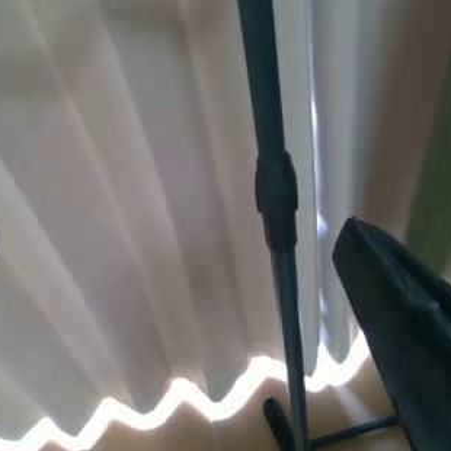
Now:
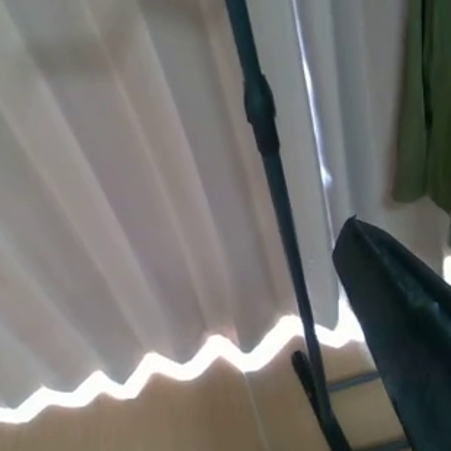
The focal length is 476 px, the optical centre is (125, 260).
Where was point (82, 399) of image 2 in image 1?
[28, 447]
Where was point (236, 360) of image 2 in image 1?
[203, 407]
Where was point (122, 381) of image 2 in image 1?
[76, 432]
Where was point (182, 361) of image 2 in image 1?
[143, 411]
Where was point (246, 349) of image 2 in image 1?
[215, 398]
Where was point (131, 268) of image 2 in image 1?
[87, 321]
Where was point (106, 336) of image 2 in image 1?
[57, 385]
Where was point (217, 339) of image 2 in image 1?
[182, 383]
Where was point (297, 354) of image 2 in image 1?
[270, 401]
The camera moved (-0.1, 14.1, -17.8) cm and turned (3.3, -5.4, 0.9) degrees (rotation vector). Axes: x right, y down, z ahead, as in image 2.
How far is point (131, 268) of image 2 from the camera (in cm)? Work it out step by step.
Match in image 1: (87, 321)
Lens distortion: small
Corrected for the turn = (87, 321) rotated by (-3.3, 5.4, -0.9) degrees = (133, 349)
Parallax in y = 349 − 268 = 81 px
Pixels from centre = 349 − 260 = 89 px
Depth = (focal length × move down − pixels from centre × move ahead) ÷ parallax = (476 × 14.1 − 89 × (-17.8)) ÷ 81 = (6711.6 − (-1584.2)) ÷ 81 = 8295.8 ÷ 81 = 102.4 cm
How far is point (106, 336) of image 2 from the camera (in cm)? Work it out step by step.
Match in image 1: (57, 385)
Lens distortion: small
Corrected for the turn = (57, 385) rotated by (-3.3, 5.4, -0.9) degrees = (104, 414)
Parallax in y = 414 − 336 = 78 px
Pixels from centre = 414 − 260 = 154 px
Depth = (focal length × move down − pixels from centre × move ahead) ÷ parallax = (476 × 14.1 − 154 × (-17.8)) ÷ 78 = (6711.6 − (-2741.2)) ÷ 78 = 9452.8 ÷ 78 = 121.2 cm
